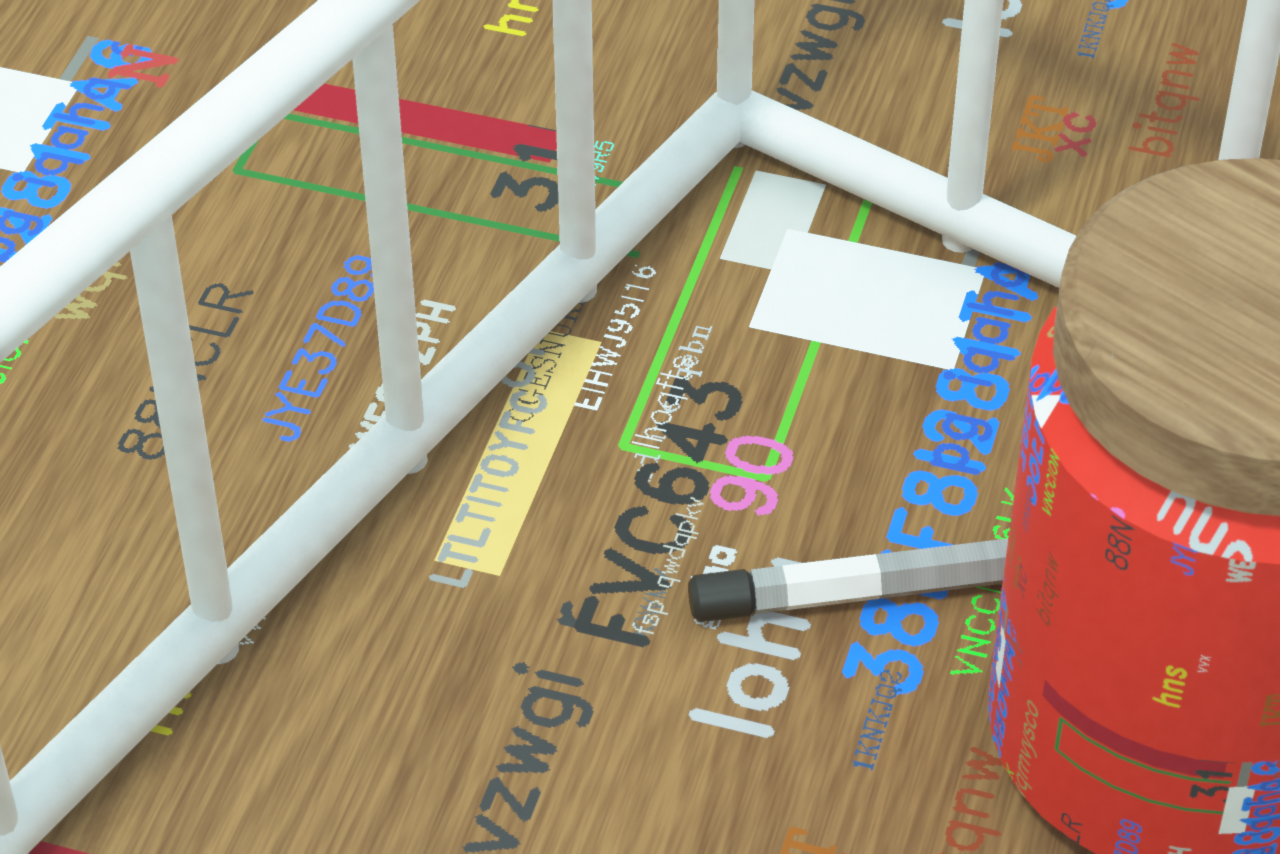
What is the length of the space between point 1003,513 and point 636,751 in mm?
82

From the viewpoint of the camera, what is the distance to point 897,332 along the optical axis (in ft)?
1.86

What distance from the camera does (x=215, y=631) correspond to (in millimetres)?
507

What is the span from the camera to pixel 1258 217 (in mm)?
440

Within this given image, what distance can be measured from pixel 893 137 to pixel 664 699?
0.481ft

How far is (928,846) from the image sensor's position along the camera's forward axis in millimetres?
490

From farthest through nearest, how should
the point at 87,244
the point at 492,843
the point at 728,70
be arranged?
the point at 728,70 → the point at 492,843 → the point at 87,244

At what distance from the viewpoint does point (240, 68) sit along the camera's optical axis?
0.45m

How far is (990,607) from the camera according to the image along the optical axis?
524 millimetres

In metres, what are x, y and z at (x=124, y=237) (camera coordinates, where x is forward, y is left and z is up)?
(0.433, 0.073, 0.027)

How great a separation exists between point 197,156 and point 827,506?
0.15 m

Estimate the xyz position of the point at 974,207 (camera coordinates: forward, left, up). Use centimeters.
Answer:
(57.4, -6.3, 4.1)

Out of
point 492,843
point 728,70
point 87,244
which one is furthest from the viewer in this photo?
point 728,70

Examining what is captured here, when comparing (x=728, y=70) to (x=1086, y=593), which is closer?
(x=1086, y=593)

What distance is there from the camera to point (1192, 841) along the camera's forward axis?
471mm

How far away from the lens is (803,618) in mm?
522

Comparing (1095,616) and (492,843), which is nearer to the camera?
(1095,616)

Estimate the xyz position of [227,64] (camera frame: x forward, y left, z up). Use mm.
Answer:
(620, 83, 73)

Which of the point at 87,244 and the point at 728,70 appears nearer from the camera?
the point at 87,244

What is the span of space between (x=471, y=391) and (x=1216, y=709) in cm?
15.8

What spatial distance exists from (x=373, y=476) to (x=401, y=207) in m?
0.06

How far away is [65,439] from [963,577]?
16.2 cm

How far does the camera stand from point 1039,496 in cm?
44.6
